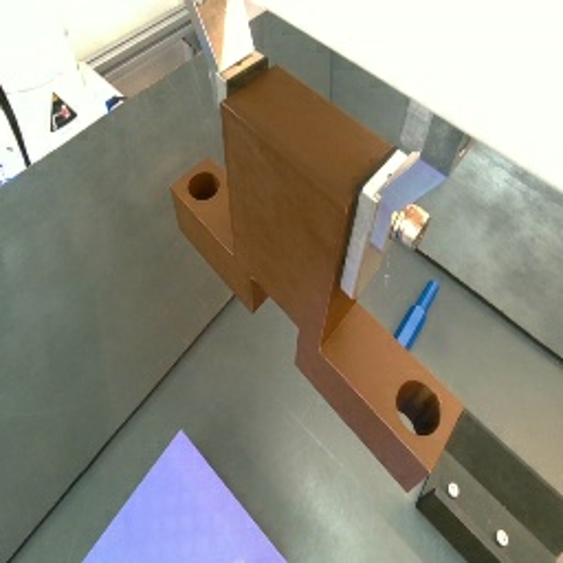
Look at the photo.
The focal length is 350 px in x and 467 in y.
Work out how far the point at (x=258, y=271) is from the point at (x=276, y=410). Give it in inches. Just the number.
9.1
Compute the depth difference, the point at (x=276, y=410) minus the point at (x=388, y=42). Give it in inches. Just the number.
12.5
Give the depth of the point at (x=286, y=535) relative to the camera. Give it in inches. Just the number.
13.1
Find the depth of the point at (x=443, y=401). Give it in inches. Just the number.
6.5
Based on this photo, what's the distance between the point at (x=286, y=535) and the point at (x=443, y=401) (inches)? Just the number.
9.1
What's the depth of the point at (x=251, y=199) in this frame (inches)? Just the number.
6.2
